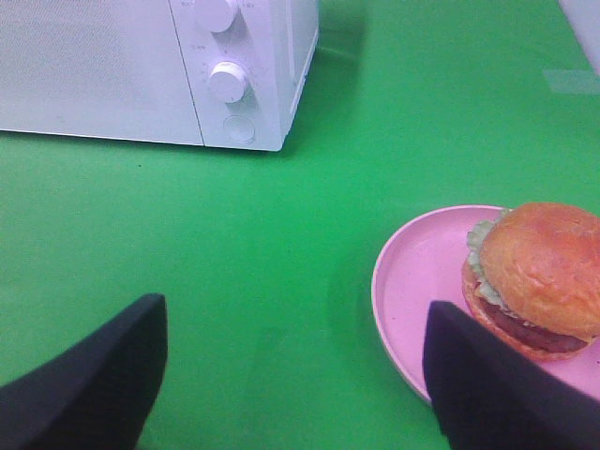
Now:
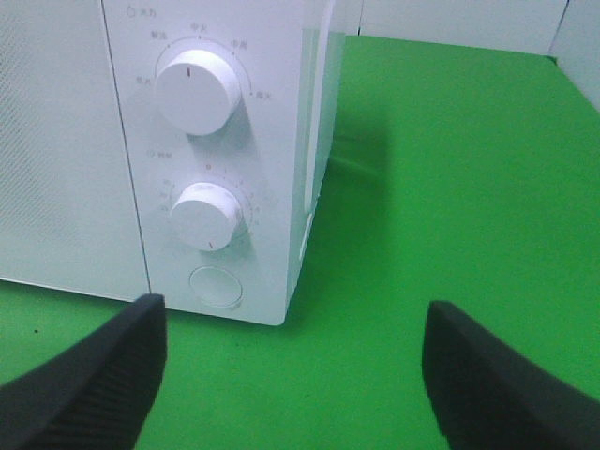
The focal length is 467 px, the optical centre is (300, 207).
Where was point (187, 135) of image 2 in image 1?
[212, 33]
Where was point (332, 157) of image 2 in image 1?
[319, 47]
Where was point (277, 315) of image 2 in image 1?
[276, 144]
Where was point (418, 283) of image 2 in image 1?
[372, 126]
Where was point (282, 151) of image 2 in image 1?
[265, 38]
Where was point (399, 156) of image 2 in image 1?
[372, 41]
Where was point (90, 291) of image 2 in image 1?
[166, 139]
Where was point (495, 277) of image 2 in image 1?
[425, 119]
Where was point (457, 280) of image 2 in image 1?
[398, 122]
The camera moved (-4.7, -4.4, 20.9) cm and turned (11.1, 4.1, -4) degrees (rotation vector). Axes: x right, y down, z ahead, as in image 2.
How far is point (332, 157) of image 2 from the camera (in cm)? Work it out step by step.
Same point in image 1: (319, 47)
Lens distortion: small
Corrected for the turn = (319, 47) rotated by (-11.1, -4.1, 4) degrees = (293, 143)
Shift in x = 293 - 332 = -39 px
Pixels from centre = 293 - 300 = -7 px
Depth = (focal length * move right - pixels from centre * move ahead) / shift = (467 * (-4.7) - (-7) * 20.9) / (-39) = (-2194.9 - (-146.3)) / (-39) = -2048.6 / (-39) = 52.5 cm
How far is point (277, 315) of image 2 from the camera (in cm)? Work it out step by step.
Same point in image 1: (276, 144)
Lens distortion: small
Corrected for the turn = (276, 144) rotated by (-11.1, -4.1, 4) degrees = (244, 232)
Shift in y = 232 - 315 = -83 px
Pixels from centre = 232 - 207 = 25 px
Depth = (focal length * move down - pixels from centre * move ahead) / shift = (467 * (-4.4) - 25 * 20.9) / (-83) = (-2054.8 - 522.5) / (-83) = -2577.3 / (-83) = 31.1 cm
